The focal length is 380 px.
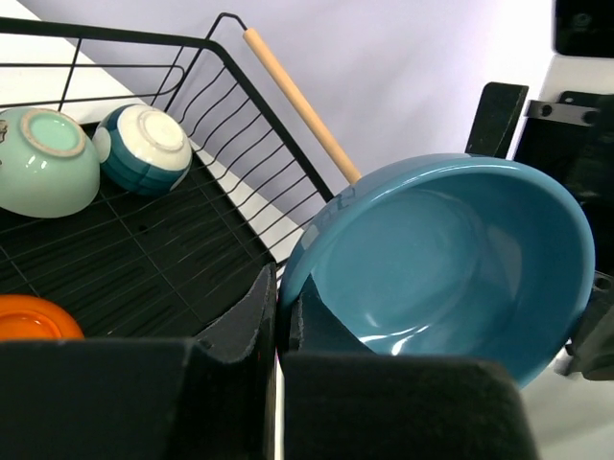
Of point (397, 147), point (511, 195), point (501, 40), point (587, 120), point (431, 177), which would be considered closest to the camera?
point (431, 177)

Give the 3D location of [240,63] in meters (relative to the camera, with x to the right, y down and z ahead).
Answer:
(-0.101, -0.262, 0.580)

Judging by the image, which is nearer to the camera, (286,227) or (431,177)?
(431,177)

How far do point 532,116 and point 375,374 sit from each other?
22.0cm

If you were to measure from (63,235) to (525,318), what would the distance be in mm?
417

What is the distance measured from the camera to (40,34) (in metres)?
0.310

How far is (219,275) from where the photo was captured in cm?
50.4

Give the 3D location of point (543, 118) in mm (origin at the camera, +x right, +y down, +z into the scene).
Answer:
(128, -61, 200)

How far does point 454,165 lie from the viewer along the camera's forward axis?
0.110m

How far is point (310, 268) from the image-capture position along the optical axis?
0.111m

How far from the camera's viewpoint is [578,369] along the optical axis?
5.49 inches

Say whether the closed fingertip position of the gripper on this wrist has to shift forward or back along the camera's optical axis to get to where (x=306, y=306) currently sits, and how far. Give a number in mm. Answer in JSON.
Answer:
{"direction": "back", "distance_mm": 48}

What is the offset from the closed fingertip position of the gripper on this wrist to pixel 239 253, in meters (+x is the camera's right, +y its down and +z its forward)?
(-0.090, 0.013, 0.394)

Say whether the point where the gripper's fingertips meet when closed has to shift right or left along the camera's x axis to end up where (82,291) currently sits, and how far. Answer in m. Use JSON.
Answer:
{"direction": "left", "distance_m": 0.222}

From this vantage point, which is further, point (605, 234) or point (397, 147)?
point (397, 147)

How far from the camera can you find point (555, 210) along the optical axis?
13.1 centimetres

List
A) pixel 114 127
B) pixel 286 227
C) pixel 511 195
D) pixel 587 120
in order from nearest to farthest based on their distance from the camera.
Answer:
pixel 511 195 < pixel 587 120 < pixel 114 127 < pixel 286 227

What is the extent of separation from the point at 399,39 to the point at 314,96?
0.492 ft

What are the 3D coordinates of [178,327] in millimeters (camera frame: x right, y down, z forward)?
(-146, 109, 431)

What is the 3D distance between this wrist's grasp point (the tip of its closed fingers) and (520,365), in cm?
10.2

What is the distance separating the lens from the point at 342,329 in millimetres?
87

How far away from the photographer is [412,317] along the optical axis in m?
0.173

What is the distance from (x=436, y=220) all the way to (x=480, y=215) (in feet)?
0.058

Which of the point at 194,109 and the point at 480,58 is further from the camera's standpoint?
the point at 194,109

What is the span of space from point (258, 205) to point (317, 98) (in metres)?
0.217

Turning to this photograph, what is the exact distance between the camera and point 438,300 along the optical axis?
17.2cm

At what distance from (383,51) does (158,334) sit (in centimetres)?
47.9
